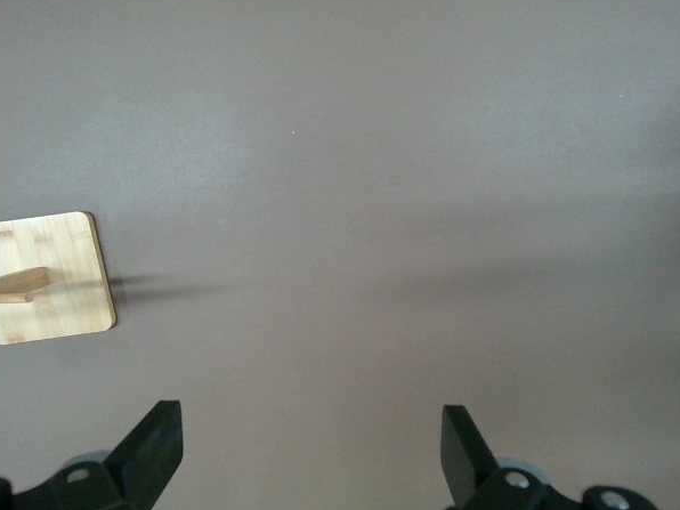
Operator: how far the point at column 338, row 362 from the point at column 124, row 146
Answer in millimeters. A rough figure will do.
Robot: 401 millimeters.
Operator: The point at column 591, row 501 is how far from the camera? Answer in millimeters. A rough figure will do.
Robot: 95 millimeters.
Operator: Tell me how much more distant the point at column 338, row 362 is than the point at column 508, row 488. Answer in millimeters. A rough figure will do.
Robot: 522 millimeters.
Operator: Looking at this photo, what's the depth of the point at column 124, row 146? Answer in millimeters. A rough figure will do.
Robot: 562 millimeters.
Operator: depth of the point at column 161, row 29
Answer in millimeters. A rough figure will do.
Robot: 543 millimeters.
Operator: Along the viewing direction, how far away is the point at column 204, row 236? Answer in millimeters. A rough figure will do.
Robot: 586 millimeters.
